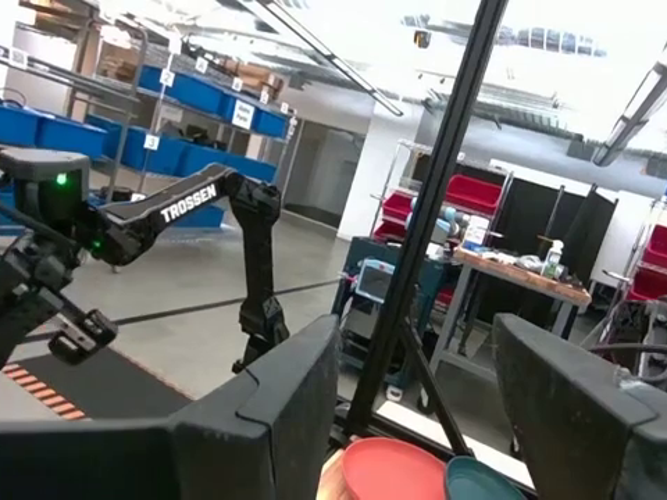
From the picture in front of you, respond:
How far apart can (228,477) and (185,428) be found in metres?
0.011

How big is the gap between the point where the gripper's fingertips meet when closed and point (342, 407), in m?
0.788

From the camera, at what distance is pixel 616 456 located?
5.7cm

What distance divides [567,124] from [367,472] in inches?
194.69

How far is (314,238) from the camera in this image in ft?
19.223

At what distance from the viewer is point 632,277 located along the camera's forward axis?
312.3 cm

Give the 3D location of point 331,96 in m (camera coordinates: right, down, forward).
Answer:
(-0.016, -1.942, 5.712)

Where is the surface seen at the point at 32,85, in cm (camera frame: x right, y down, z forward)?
(-213.8, -117.5, 336.9)

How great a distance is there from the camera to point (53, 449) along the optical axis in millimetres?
36

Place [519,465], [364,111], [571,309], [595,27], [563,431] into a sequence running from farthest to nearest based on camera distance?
[364,111], [595,27], [571,309], [519,465], [563,431]

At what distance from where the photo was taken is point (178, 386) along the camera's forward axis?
7.415ft

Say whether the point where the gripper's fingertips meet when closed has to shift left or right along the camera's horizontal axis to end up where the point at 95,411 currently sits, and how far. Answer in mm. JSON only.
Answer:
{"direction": "left", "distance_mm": 995}

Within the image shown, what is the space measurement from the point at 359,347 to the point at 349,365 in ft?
0.447

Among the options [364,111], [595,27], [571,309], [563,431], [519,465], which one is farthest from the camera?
[364,111]

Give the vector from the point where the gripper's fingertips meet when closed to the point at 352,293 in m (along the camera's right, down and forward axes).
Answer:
(0.107, 0.263, 2.787)

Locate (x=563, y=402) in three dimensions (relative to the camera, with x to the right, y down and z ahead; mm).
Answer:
(38, 25, 70)

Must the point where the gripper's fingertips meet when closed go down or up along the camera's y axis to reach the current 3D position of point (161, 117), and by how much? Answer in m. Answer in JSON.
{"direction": "up", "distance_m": 1.040}

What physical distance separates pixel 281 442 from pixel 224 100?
385.7cm

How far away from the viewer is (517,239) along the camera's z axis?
3604 millimetres

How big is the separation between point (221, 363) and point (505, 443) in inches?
66.67

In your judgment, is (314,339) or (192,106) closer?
(314,339)

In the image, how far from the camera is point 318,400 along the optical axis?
0.264 ft

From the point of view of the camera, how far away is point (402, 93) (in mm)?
5551

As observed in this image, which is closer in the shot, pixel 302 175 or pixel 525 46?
pixel 525 46

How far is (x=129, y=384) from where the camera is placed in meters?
2.177

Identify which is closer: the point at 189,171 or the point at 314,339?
the point at 314,339

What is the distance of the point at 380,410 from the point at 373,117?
17.091ft
